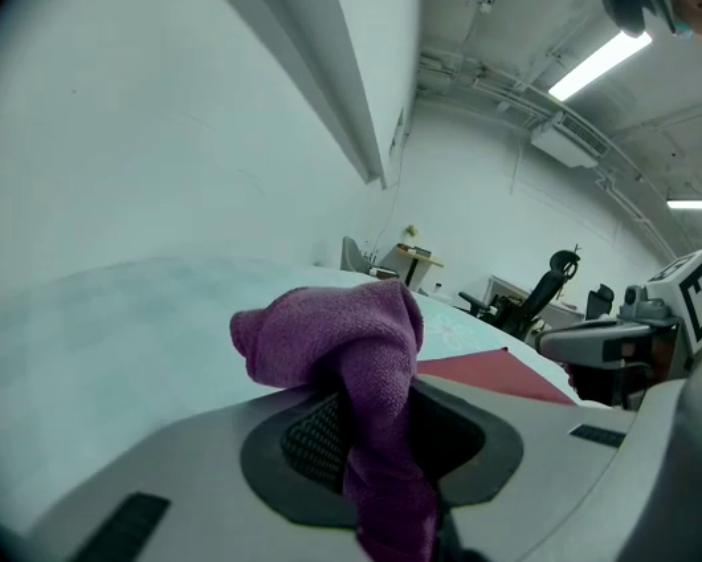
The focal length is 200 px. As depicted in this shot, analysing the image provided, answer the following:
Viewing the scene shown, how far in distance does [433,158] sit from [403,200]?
0.746 meters

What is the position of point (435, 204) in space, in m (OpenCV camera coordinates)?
(1.118, -1.036, 2.446)

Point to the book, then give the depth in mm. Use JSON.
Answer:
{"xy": [498, 374], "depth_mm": 181}

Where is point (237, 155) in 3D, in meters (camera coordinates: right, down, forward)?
(-0.310, -0.331, 0.455)

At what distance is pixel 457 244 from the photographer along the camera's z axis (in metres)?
2.489

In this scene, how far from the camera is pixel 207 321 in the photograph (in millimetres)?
231

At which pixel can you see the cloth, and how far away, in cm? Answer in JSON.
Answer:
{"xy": [331, 334], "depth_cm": 8.3}

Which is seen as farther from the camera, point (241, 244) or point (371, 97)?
point (371, 97)

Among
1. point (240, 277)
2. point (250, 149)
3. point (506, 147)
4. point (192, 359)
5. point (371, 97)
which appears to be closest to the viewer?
point (192, 359)

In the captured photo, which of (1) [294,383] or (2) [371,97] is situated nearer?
(1) [294,383]

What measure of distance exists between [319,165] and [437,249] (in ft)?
6.990

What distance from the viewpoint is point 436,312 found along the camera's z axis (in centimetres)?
47.4

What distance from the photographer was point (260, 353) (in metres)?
0.091

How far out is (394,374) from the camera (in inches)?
3.20

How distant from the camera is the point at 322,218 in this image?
3.932 feet

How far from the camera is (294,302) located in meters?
0.095

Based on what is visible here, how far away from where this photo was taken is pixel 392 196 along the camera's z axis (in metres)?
2.529

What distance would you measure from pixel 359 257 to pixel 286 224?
2.064 feet

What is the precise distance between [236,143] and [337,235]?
119.7 cm
